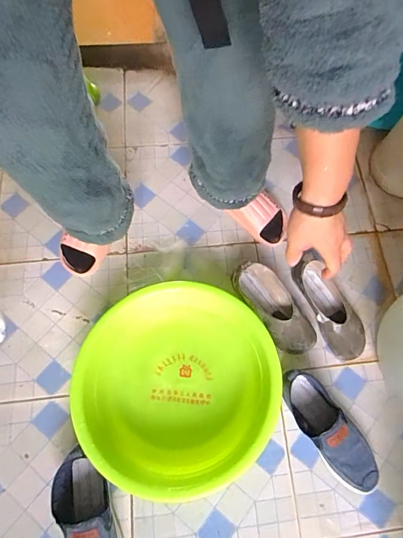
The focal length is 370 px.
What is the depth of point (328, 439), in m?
0.664
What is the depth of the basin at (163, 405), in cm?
70.5
